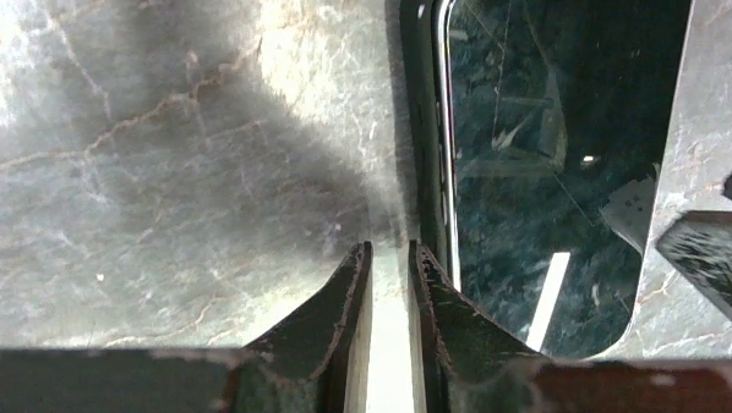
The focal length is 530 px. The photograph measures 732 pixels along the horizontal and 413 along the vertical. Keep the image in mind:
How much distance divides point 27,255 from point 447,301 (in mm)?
89

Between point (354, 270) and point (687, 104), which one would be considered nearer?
point (354, 270)

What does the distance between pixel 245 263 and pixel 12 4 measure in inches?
2.91

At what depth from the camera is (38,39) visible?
10.0 centimetres

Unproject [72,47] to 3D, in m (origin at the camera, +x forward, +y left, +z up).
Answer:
(0.102, 0.056, 0.030)

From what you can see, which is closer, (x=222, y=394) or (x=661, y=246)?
(x=222, y=394)

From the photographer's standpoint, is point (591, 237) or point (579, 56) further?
point (591, 237)

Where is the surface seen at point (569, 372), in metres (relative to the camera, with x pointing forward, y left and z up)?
(0.032, -0.013, -0.010)

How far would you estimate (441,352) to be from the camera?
0.077 meters

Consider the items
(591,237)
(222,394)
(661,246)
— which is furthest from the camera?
(591,237)

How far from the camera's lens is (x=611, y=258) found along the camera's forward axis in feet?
0.557

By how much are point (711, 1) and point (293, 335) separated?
0.570 ft

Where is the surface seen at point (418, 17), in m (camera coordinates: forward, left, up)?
(0.118, -0.012, 0.043)

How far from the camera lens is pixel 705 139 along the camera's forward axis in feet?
0.650

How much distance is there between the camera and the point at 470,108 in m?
0.127

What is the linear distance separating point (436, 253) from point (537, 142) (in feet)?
0.136

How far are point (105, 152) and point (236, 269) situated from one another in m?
0.043

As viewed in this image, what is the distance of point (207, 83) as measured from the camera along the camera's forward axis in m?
0.115

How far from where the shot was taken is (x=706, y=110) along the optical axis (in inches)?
7.49

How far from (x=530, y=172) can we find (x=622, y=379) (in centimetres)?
11.6

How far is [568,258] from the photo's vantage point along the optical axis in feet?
0.536

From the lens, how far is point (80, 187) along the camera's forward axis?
11.5cm

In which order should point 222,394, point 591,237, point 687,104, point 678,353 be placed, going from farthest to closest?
point 678,353 → point 687,104 → point 591,237 → point 222,394
